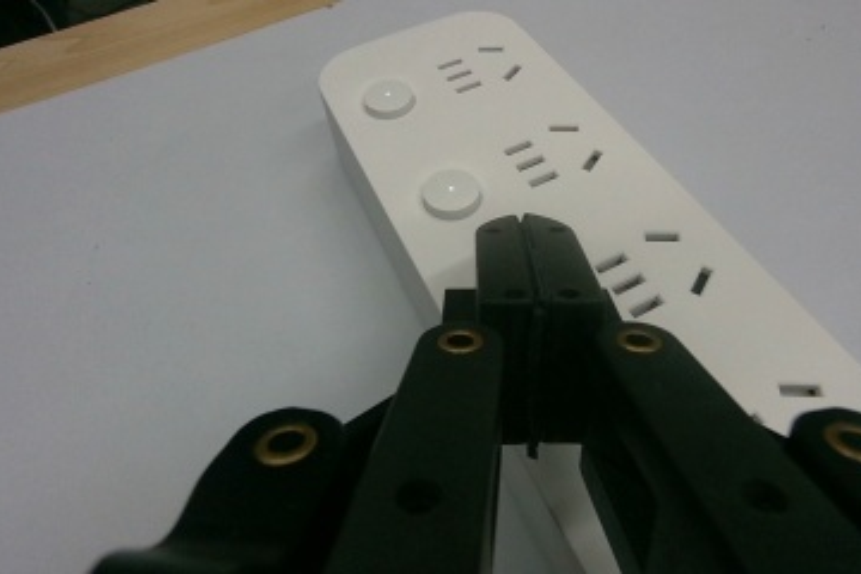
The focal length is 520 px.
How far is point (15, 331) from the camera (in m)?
0.152
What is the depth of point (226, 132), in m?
0.196
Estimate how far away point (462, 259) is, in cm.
11.8
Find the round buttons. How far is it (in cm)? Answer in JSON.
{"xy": [453, 192], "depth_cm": 12.8}
